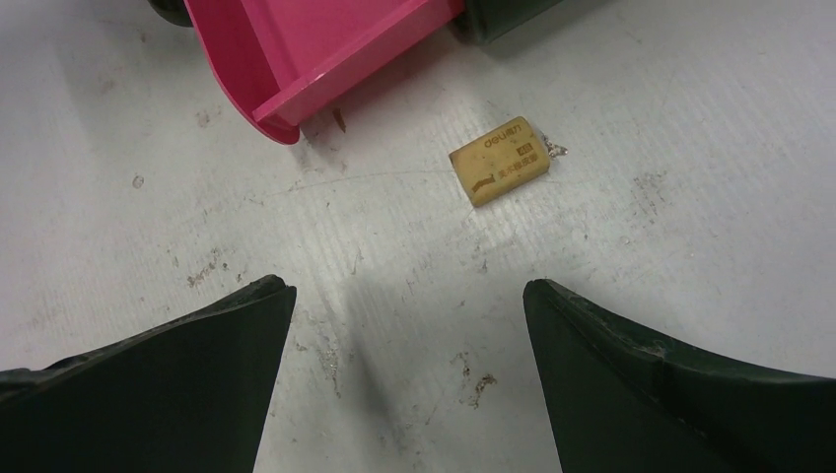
The width across the small tan block @ x=503, y=160 works out to 3 cm.
Relative to the camera, the glossy pink plastic drawer @ x=294, y=49 sits at a depth of 19 cm.
The distance from the camera to the small tan block @ x=503, y=160 is 16 cm.
